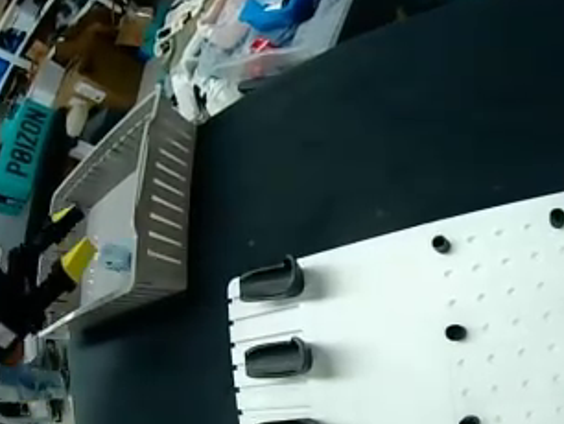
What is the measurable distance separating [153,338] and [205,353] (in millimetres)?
100

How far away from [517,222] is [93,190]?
620mm

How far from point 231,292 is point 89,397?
37.3 centimetres

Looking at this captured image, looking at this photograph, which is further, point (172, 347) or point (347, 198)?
point (172, 347)

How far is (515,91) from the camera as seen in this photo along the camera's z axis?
0.26m

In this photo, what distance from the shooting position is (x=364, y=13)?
2.092 ft

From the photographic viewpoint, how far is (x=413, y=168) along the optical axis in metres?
0.29

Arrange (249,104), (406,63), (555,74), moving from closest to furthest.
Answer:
1. (555,74)
2. (406,63)
3. (249,104)

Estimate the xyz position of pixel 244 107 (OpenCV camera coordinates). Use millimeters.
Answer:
(-49, -125, 455)

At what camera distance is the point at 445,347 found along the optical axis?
0.22 meters

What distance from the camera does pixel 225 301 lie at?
0.37 meters

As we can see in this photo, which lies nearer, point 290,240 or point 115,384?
point 290,240

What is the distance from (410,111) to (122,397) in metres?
0.48

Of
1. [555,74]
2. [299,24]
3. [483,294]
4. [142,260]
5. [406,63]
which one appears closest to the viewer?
[483,294]

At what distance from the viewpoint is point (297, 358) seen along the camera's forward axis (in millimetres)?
256

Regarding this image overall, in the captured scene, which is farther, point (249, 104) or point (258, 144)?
point (249, 104)

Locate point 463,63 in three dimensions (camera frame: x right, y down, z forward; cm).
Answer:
(14.5, -13.8, 29.7)

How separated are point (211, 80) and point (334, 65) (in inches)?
20.82

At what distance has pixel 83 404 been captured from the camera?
528 millimetres

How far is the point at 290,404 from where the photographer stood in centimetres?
28.2

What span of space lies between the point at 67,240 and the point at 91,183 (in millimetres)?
110

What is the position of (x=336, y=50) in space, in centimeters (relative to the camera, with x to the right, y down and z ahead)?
(4.7, -17.7, 39.7)

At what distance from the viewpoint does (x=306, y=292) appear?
11.95 inches
